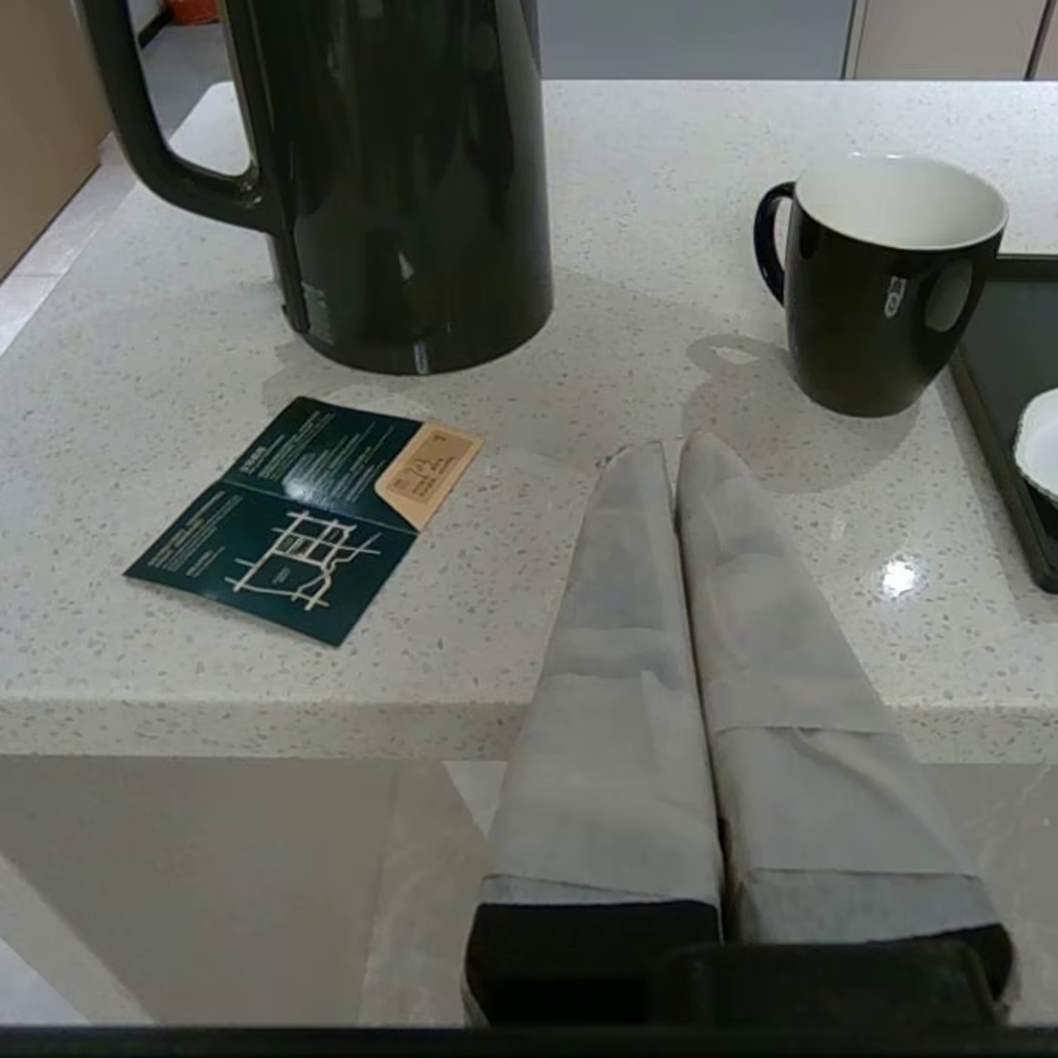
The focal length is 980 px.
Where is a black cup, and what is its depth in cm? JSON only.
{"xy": [898, 219], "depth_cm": 45.5}
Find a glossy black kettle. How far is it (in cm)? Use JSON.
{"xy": [389, 189], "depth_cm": 43.0}
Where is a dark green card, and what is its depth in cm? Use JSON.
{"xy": [288, 543], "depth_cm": 40.2}
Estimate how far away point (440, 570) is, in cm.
39.4
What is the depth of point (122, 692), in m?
0.353
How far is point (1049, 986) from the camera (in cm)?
104.9
